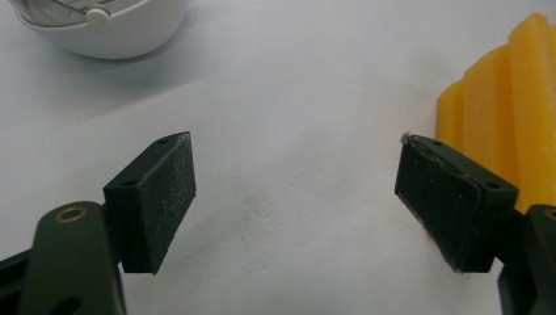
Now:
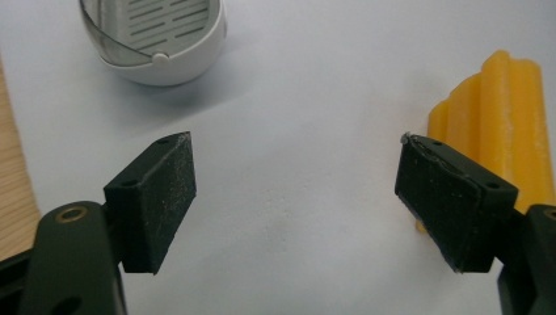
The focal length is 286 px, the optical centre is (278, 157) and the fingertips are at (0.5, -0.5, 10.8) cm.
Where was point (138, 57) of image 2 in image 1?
[73, 16]
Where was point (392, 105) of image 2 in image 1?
[395, 88]
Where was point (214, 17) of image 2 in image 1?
out of view
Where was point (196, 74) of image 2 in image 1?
[154, 45]
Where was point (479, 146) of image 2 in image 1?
[513, 132]
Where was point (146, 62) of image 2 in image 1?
[80, 22]
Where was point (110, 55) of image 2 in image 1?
[34, 14]
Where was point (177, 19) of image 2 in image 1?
out of view
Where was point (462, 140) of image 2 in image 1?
[487, 126]
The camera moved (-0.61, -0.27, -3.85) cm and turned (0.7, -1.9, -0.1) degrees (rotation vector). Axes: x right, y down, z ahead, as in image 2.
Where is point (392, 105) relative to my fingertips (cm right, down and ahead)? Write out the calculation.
In image 1: (395, 88)
Lens distortion: small
Corrected for the turn = (395, 88) rotated by (-0.7, 1.9, 0.1) degrees = (406, 91)
Disparity in x = 406 - 392 = 14 px
Pixels from centre = 406 - 278 = 128 px
Depth = (focal length * move right - pixels from centre * move ahead) / disparity = (286 * (-0.61) - 128 * (-3.85)) / 14 = (-174.46 - (-492.8)) / 14 = 318.34 / 14 = 22.7 cm
Right of the camera = (x - centre x) * depth / focal length = (392 - 278) * 22.7 / 286 = 9.0 cm
Down from the camera = (y - centre y) * depth / focal length = (105 - 157) * 22.7 / 286 = -4.1 cm
Offset = (right, down, depth) - fingertips = (9.0, -4.1, 22.7) - (0.5, -0.5, 10.8) = (8.5, -3.6, 11.9) cm
Between the fingers? no
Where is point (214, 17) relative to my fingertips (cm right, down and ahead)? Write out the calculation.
In image 1: out of view, so can't triangulate
Depth by eye: about 17.3 cm
Right of the camera = (x - centre x) * depth / focal length = (214 - 278) * 17.3 / 286 = -3.9 cm
Down from the camera = (y - centre y) * depth / focal length = (17 - 157) * 17.3 / 286 = -8.5 cm
Offset = (right, down, depth) - fingertips = (-3.9, -8.5, 17.3) - (0.5, -0.5, 10.8) = (-4.4, -8.0, 6.5) cm
Between the fingers? no
